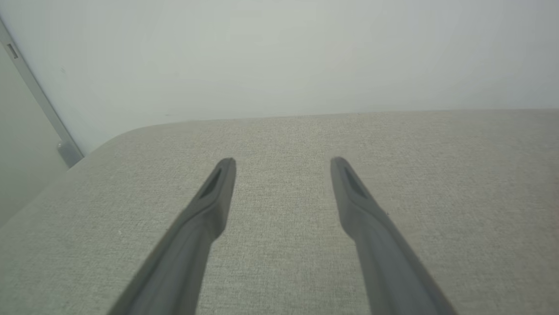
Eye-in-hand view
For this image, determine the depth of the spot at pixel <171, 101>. 63.9 cm
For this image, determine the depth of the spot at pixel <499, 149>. 27.1 cm
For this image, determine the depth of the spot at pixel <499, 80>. 51.5 cm
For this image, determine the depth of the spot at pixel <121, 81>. 62.1 cm
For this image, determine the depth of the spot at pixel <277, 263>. 19.2 cm
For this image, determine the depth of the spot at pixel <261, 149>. 33.0 cm
